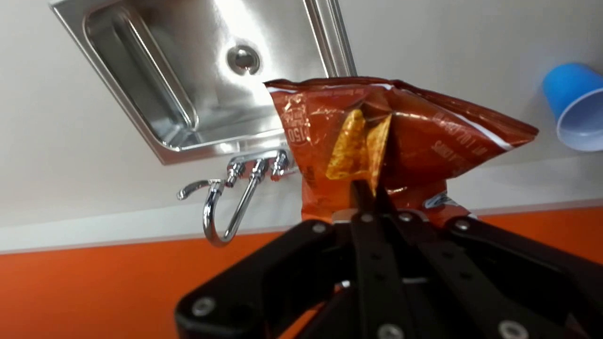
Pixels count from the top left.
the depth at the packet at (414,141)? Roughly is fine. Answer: 6 inches
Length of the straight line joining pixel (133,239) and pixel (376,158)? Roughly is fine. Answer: 31 inches
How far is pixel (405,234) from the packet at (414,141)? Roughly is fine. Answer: 2 inches
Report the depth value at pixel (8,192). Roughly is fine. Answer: 38 inches
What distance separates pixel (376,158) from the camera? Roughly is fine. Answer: 6 inches
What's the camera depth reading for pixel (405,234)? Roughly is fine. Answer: 5 inches
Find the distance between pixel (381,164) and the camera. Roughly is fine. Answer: 6 inches
